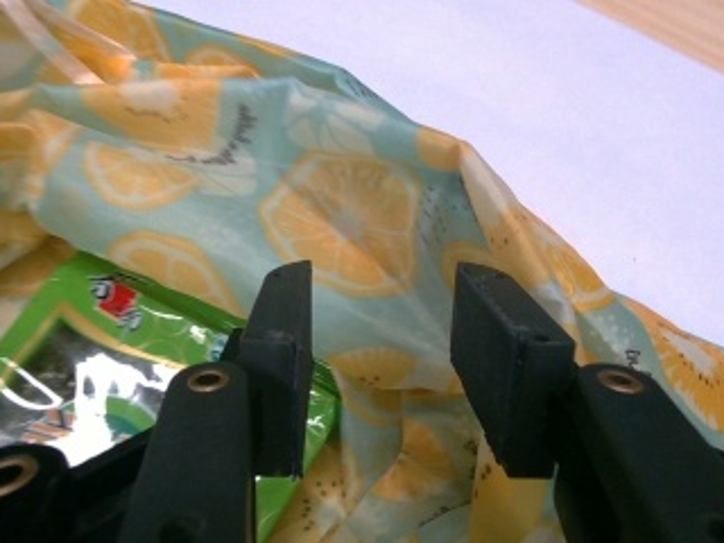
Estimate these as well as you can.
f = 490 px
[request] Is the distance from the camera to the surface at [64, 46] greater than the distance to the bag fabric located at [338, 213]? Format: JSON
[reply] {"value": true}
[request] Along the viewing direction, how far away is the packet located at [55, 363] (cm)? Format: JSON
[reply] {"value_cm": 15.1}
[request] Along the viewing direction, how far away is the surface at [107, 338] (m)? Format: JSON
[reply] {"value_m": 0.154}
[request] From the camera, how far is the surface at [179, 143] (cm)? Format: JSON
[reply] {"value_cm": 15.0}
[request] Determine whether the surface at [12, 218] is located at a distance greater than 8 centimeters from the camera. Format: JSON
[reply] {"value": true}
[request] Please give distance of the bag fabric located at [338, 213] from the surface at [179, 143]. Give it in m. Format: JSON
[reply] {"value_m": 0.055}
